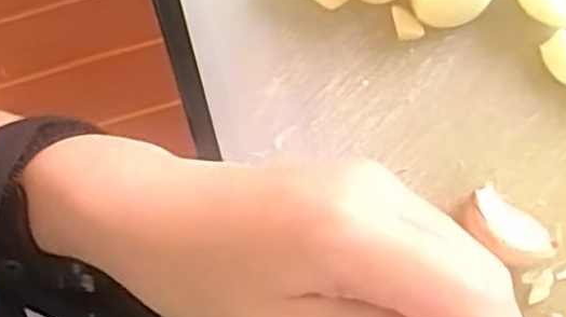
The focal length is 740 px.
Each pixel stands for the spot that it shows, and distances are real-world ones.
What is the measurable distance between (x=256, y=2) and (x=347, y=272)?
127 mm

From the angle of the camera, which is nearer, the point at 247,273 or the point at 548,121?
the point at 247,273

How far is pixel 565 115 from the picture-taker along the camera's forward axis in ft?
0.883

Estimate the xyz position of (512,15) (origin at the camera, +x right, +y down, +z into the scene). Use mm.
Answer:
(84, -52, 274)

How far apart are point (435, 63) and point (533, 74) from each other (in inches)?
1.38

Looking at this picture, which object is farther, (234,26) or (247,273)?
(234,26)

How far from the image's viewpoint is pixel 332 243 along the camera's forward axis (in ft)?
0.608

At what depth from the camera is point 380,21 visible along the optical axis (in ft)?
0.902

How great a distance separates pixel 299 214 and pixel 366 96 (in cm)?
8.9

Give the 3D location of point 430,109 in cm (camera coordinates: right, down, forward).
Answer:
(5.3, -1.8, 26.9)

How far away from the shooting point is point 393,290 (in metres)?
0.184

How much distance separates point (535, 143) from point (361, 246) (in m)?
0.112

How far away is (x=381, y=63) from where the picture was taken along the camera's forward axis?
27.2 cm

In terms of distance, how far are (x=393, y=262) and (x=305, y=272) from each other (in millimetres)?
23

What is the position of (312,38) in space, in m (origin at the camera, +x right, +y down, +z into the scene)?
(0.011, -0.045, 0.274)

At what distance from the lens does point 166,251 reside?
0.691ft

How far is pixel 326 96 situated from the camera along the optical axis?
269 mm

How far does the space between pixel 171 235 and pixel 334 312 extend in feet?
0.163

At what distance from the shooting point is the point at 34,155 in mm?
243

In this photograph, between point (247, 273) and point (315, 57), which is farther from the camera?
point (315, 57)

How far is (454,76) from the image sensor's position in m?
0.272
